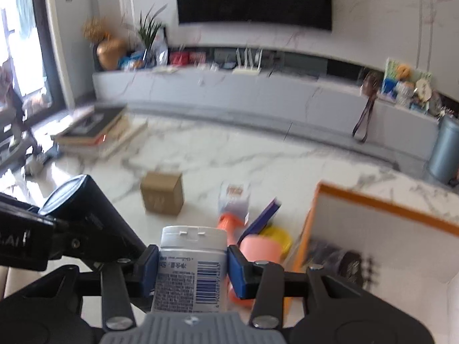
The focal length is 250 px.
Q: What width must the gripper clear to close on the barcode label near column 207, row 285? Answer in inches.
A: about 0.4 inches
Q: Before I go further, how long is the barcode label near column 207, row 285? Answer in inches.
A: about 0.8 inches
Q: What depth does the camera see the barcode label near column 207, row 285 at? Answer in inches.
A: about 4.5 inches
